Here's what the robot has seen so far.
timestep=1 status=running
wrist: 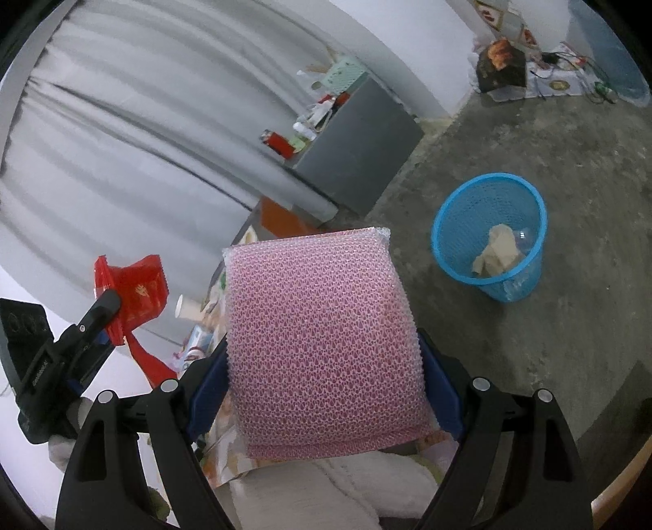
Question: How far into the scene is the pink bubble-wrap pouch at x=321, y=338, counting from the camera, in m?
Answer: approx. 0.092 meters

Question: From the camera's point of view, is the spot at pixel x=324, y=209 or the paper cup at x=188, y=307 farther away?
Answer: the spot at pixel x=324, y=209

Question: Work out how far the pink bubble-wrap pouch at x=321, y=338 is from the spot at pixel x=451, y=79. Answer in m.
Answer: approx. 1.306 meters

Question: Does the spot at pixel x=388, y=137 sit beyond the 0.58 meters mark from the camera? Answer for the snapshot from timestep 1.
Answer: yes

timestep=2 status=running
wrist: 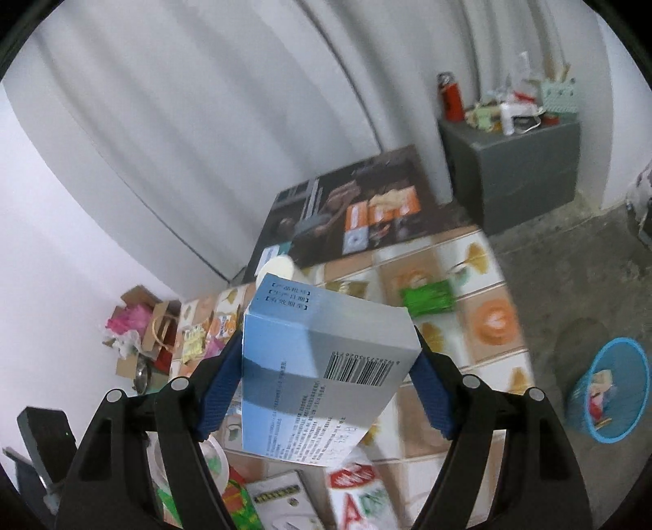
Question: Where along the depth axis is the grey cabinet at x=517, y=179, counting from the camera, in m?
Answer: approx. 0.629 meters

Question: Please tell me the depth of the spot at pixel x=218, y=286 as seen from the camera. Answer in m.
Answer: approx. 1.382 meters

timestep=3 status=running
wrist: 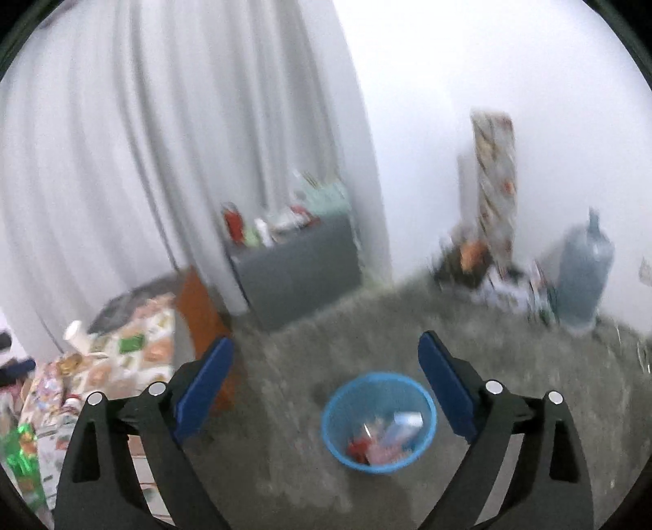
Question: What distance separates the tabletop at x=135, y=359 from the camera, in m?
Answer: approx. 0.402 meters

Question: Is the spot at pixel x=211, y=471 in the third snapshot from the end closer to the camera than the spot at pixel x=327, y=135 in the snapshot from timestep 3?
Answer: yes

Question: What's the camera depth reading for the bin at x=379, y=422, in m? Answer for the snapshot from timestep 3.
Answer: approx. 0.584 meters

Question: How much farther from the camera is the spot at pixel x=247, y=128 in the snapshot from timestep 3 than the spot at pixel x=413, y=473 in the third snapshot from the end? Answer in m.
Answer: 0.789 meters

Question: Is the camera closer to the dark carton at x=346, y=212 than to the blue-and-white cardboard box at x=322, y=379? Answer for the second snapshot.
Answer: no

